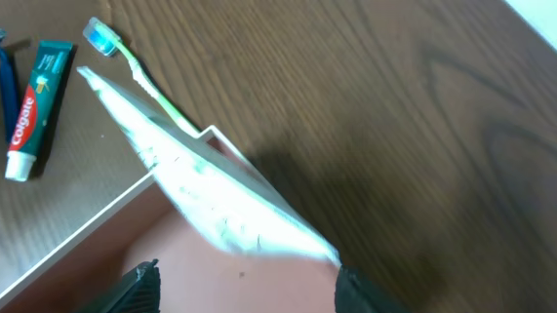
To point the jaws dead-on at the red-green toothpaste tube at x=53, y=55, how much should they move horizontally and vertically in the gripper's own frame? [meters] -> left: 0.193 m and up: 0.049 m
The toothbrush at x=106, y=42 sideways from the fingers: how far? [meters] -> left: 0.138 m
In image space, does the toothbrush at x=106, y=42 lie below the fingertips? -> no
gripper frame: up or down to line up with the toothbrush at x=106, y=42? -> up
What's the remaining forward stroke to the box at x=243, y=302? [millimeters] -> approximately 121 mm
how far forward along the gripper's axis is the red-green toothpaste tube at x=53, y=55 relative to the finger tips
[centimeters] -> approximately 26.2 cm
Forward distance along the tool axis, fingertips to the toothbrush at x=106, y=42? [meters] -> approximately 0.266 m
